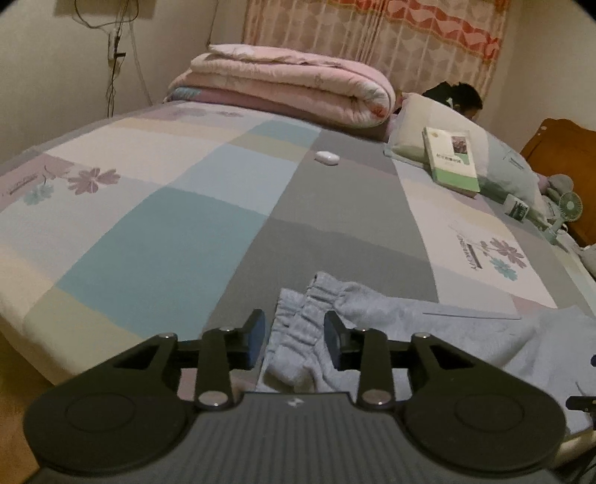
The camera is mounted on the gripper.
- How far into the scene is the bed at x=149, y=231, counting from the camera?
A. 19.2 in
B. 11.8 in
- B.
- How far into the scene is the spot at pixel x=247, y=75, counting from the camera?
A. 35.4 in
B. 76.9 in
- A.
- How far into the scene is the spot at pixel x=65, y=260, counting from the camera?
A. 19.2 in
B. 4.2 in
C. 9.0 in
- C.
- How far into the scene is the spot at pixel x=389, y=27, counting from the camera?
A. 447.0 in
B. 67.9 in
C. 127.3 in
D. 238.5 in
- B.
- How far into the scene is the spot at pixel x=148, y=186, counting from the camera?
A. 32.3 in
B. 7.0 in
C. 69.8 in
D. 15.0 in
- D.
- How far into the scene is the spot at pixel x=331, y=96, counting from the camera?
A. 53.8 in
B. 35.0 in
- B.
